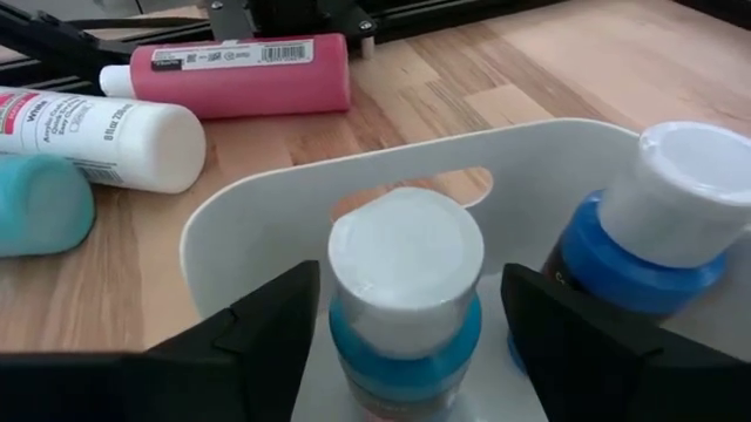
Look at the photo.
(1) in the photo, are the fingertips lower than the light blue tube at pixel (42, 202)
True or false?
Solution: True.
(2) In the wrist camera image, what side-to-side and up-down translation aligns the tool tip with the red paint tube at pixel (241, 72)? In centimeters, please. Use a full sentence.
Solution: Lining the jaws up with the red paint tube at pixel (241, 72) requires a translation of 9.5 centimeters left and 5.5 centimeters up.
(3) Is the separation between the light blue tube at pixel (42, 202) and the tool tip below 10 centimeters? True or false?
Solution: False.
